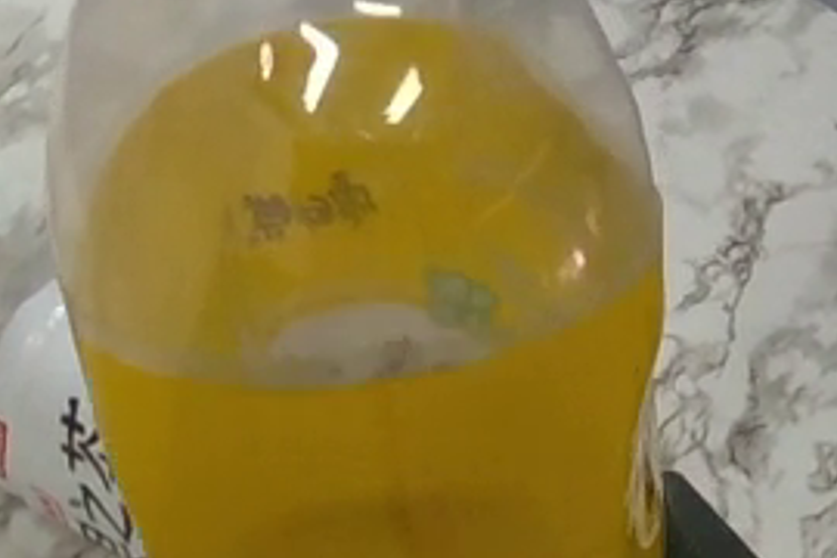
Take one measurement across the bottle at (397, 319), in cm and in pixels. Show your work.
Physical size ≈ 3.8 cm
Endpoints: (84, 359), (659, 286)
Size in pixels = √((659 - 84)² + (359 - 286)²) = 580 px
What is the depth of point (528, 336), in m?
0.07
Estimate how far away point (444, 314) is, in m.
0.07
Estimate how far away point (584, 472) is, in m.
0.08
